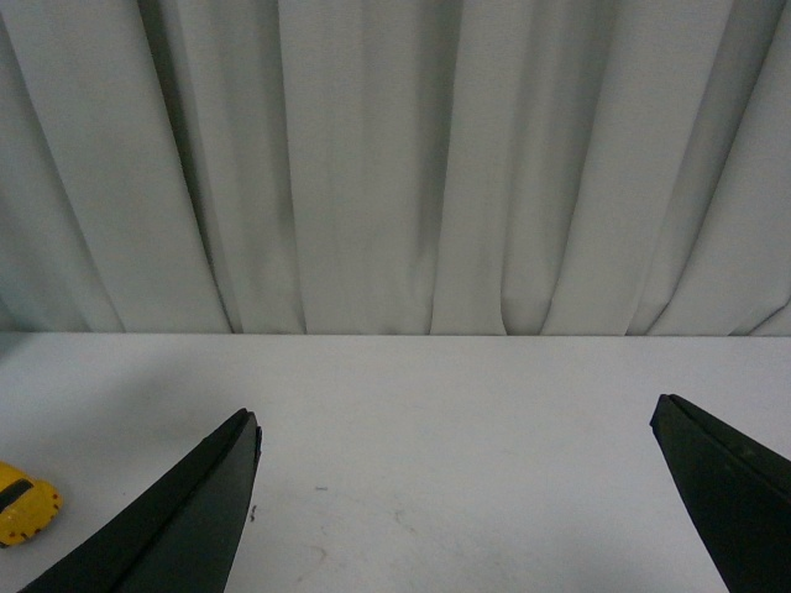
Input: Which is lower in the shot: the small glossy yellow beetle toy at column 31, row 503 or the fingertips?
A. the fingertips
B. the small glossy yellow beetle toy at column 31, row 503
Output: B
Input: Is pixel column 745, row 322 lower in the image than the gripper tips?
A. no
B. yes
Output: A
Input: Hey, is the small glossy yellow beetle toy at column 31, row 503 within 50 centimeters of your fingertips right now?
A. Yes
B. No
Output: A
